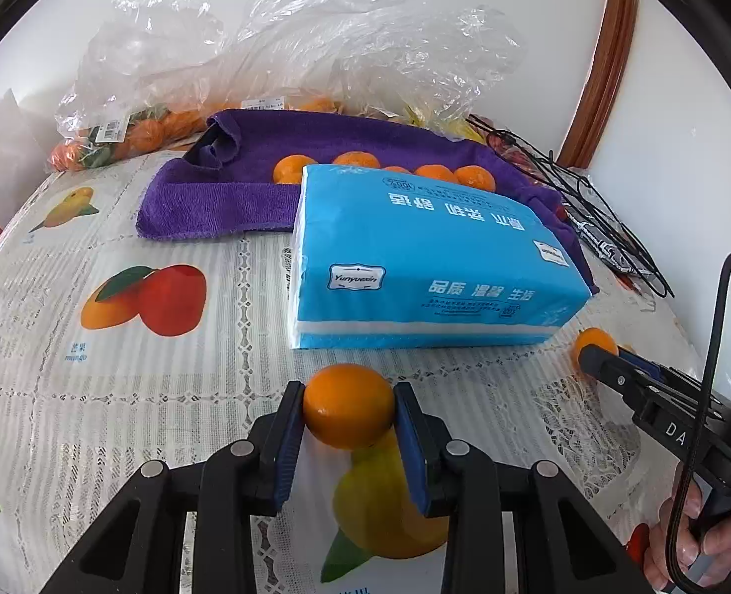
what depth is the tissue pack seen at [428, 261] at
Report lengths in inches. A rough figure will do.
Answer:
I'd say 4 in.
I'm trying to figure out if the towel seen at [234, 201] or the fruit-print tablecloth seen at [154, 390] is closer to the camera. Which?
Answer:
The fruit-print tablecloth is the nearer one.
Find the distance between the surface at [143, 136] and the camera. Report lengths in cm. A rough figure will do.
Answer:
About 24 cm from the camera.
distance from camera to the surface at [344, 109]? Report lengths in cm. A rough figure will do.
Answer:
Looks like 34 cm.
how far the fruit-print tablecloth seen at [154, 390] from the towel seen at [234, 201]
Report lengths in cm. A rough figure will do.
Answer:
11 cm or so.
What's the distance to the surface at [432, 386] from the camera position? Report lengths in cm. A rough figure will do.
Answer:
14 cm.
